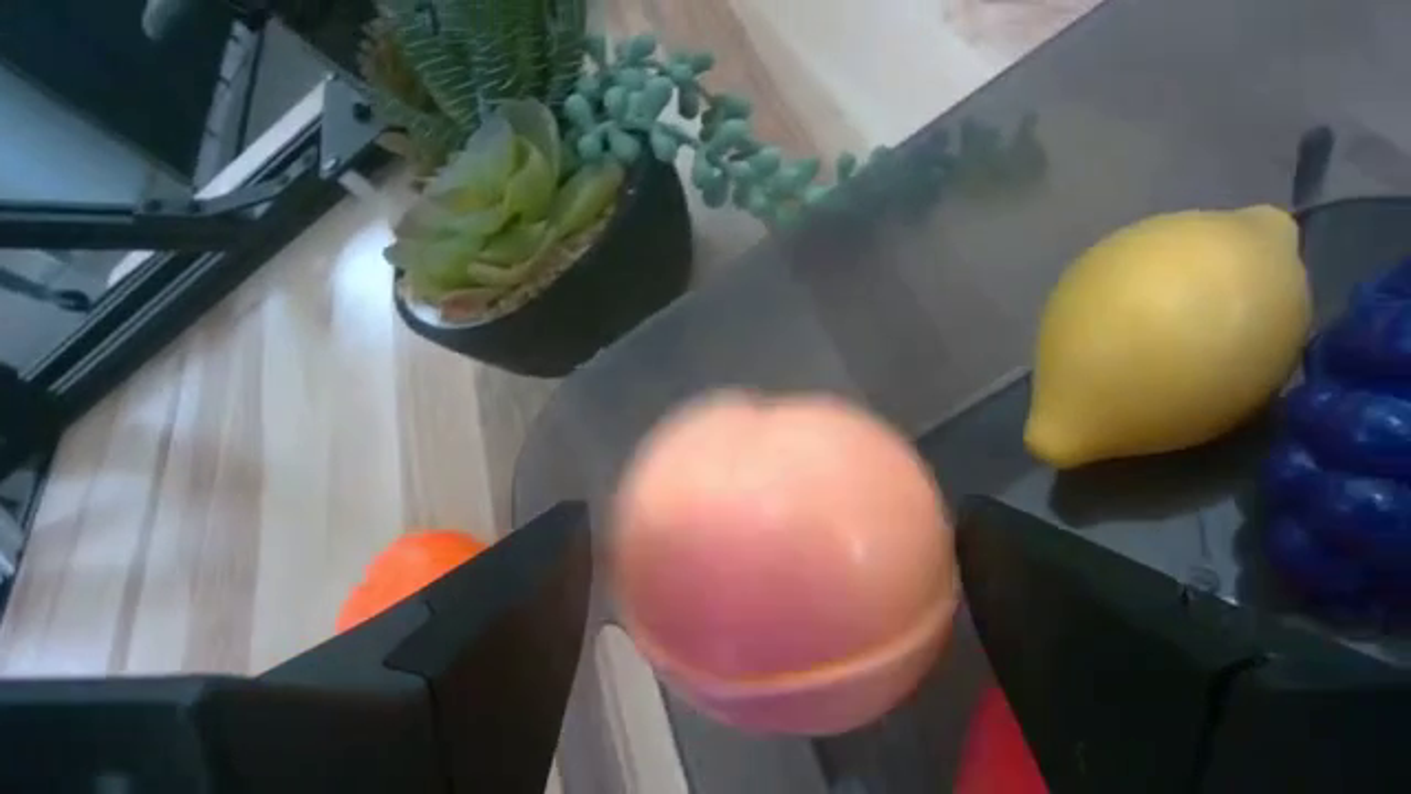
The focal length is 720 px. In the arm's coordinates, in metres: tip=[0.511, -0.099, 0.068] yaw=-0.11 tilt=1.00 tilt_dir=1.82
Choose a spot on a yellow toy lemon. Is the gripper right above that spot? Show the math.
Yellow toy lemon: at (1165, 331)
Going straight down, the gripper lands at: (779, 523)
Gap right in the picture ≈ 0.062 m
Gap up in the picture ≈ 0.036 m
Picture right, in the arm's axes = (cos(yaw), sin(yaw)) = (cos(-0.11), sin(-0.11)) = (0.994, -0.110)
Picture up, in the arm's axes = (-sin(yaw), cos(yaw)) = (0.110, 0.994)
Move = gap right × picture right + gap up × picture up = 0.062 × (0.994, -0.110) + 0.036 × (0.110, 0.994) = (0.066, 0.029) m
New position = tip + move = (0.511, -0.099) + (0.066, 0.029) = (0.577, -0.070) m
Distance to move = √(0.066² + 0.029²) = 0.072 m
Lined up (within 0.02 m)? 0.072 ≥ 0.02, so no
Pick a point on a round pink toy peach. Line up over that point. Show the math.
Round pink toy peach: at (785, 550)
Going straight down, the gripper lands at: (779, 523)
Gap right in the picture ≈ 0.007 m
Gap up in the picture ≈ -0.011 m
Picture right, in the arm's axes = (cos(yaw), sin(yaw)) = (cos(-0.11), sin(-0.11)) = (0.994, -0.110)
Picture up, in the arm's axes = (-sin(yaw), cos(yaw)) = (0.110, 0.994)
Move = gap right × picture right + gap up × picture up = 0.007 × (0.994, -0.110) + (-0.011) × (0.110, 0.994) = (0.006, -0.012) m
New position = tip + move = (0.511, -0.099) + (0.006, -0.012) = (0.517, -0.111) m
Distance to move = √(0.006² + (-0.012)²) = 0.013 m
Lined up to begin with (within 0.02 m)? 0.013 < 0.02, so yes
